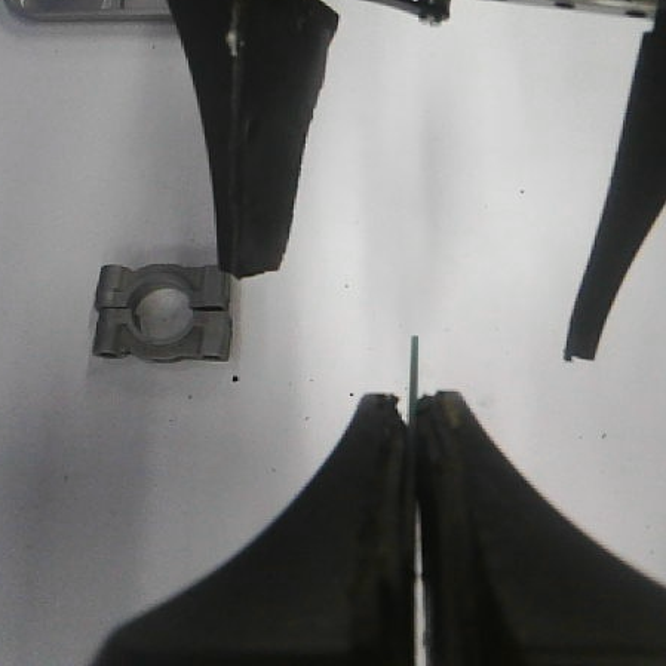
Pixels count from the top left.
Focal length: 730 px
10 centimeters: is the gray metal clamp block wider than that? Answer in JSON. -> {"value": false}
